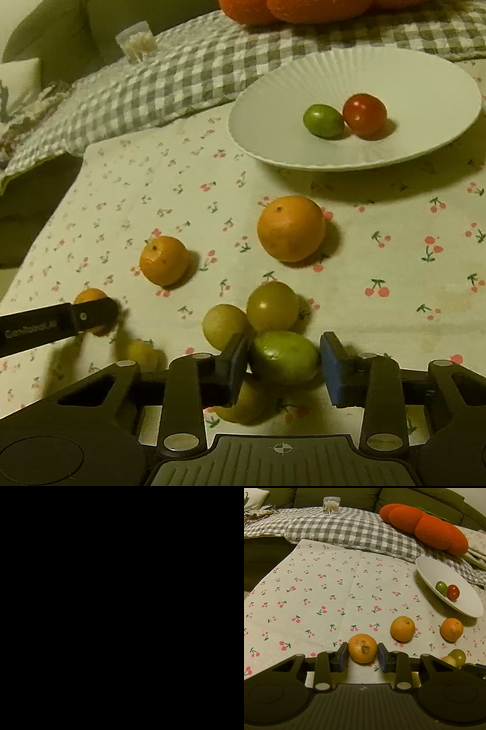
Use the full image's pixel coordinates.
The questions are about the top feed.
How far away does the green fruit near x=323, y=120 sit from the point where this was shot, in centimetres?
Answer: 26.1
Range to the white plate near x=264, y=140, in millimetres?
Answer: 261
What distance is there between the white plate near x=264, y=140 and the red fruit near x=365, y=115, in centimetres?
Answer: 8.0
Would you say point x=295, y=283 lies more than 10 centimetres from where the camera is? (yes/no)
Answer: yes
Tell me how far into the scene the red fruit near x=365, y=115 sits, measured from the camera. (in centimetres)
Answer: 24.2
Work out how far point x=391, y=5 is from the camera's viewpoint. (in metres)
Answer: 0.309
